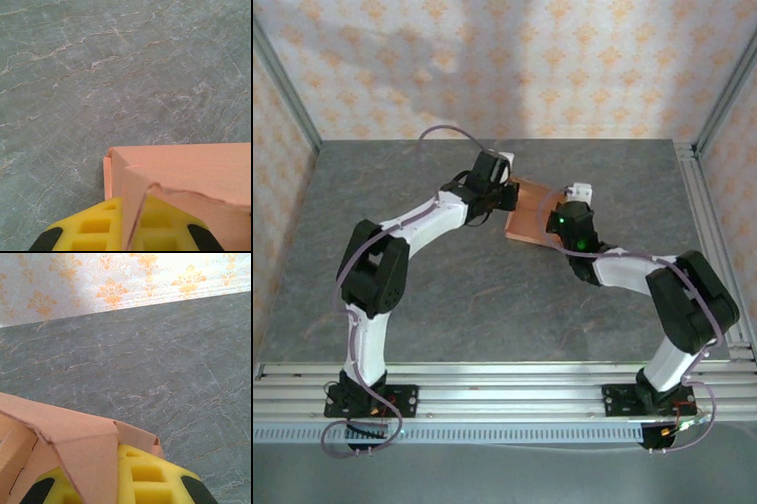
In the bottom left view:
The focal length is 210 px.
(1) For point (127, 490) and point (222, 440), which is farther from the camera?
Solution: Point (222, 440)
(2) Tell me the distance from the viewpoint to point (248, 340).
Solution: Roughly 12.1 in
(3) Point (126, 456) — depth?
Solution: Roughly 3.1 in
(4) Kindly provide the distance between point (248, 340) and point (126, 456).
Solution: Roughly 11.9 in
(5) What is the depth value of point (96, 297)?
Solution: Roughly 15.5 in
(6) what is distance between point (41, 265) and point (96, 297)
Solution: Roughly 4.3 in
